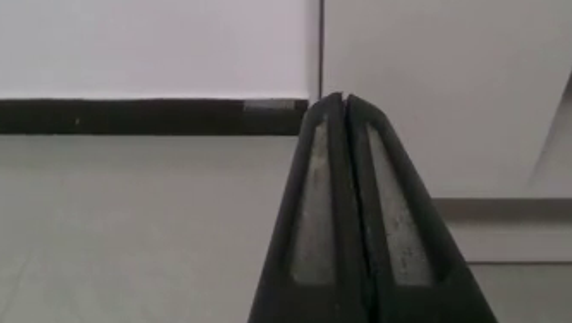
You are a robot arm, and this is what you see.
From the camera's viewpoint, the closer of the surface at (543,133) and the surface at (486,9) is the surface at (486,9).
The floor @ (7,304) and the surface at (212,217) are 0.26m apart.
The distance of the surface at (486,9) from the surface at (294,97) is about 0.38m.
